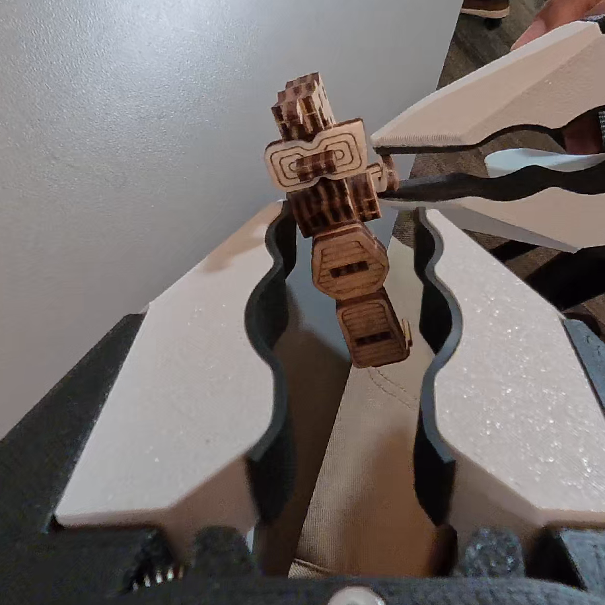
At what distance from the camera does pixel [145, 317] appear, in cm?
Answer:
9.8
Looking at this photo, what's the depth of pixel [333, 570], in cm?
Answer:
22.1
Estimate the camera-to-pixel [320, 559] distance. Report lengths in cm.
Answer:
22.1
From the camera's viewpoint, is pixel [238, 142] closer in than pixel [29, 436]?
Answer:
No.
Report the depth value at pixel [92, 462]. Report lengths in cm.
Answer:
7.5
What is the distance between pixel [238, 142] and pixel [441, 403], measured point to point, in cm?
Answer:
12.1
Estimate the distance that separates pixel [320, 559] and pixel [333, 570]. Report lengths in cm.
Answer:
0.7
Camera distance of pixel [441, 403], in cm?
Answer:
7.7
